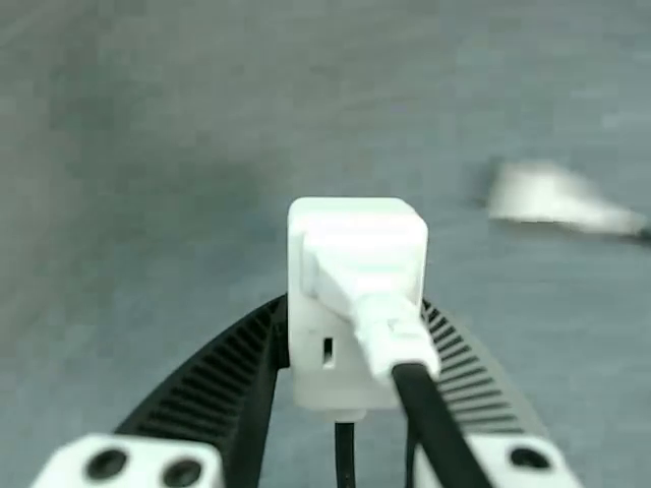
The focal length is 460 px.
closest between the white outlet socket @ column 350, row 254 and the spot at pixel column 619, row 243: white outlet socket @ column 350, row 254
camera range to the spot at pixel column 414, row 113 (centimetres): 18.6
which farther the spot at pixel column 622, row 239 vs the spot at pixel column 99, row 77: spot at pixel column 99, row 77
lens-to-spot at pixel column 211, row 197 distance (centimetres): 21.6
